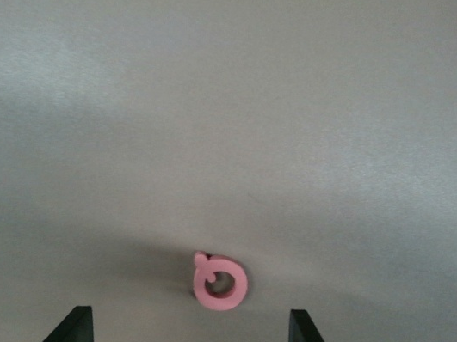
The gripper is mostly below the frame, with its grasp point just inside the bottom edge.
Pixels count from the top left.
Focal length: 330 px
fingertip-to-pink letter near (219,282) distance	1.7 inches
